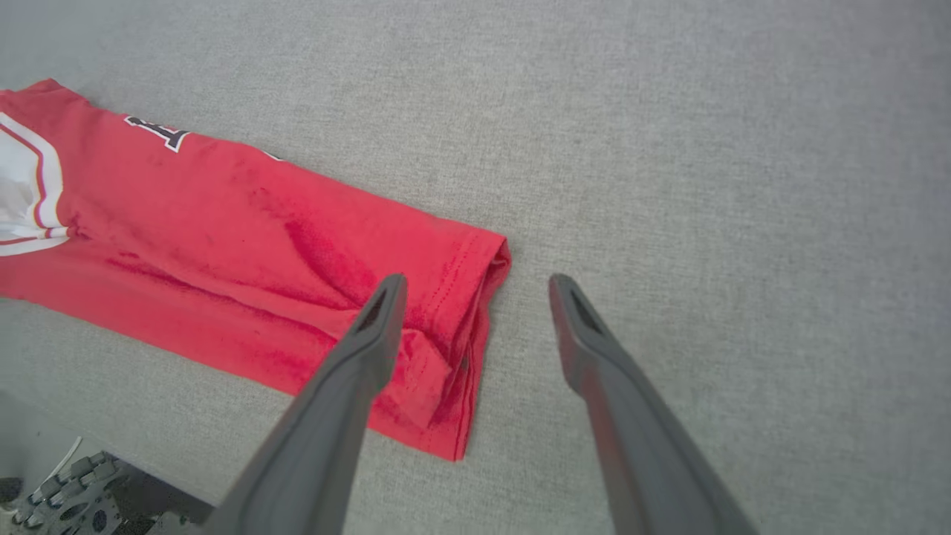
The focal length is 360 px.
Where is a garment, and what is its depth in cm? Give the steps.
Position in the image: (183, 240)
Opposite edges: (200, 362), (273, 156)
Size in the image = √((273 − 200)² + (362 − 156)²) = 219 px
Real size ≈ 13.0 cm
Distance = focal length × real size ÷ size in the image = 360 × 13.0 ÷ 219 = 21.4 cm
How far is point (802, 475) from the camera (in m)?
0.143
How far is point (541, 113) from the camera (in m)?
0.205
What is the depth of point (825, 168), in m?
0.171
